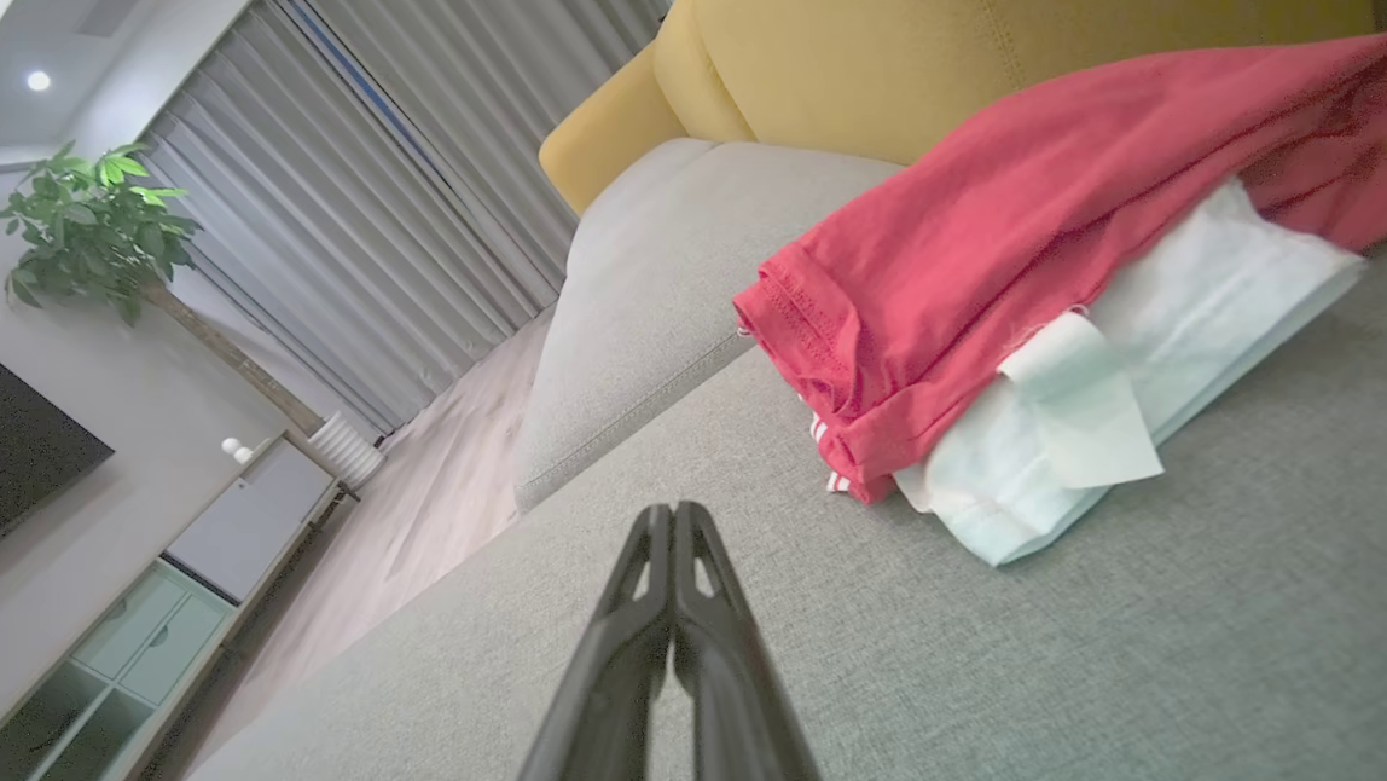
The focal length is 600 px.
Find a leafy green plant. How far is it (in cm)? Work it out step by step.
Position in the image: (93, 229)
Edge pixels: (26, 303), (144, 185)
Apparent span = √((144 - 26)² + (303 - 185)²) = 167 px
Actual span ≈ 72.2 cm
Depth = focal length × actual span / apparent span = 600 × 72.2 / 167 = 259.4 cm
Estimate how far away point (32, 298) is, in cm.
245.7
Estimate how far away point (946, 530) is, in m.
0.193
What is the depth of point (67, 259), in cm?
247.5
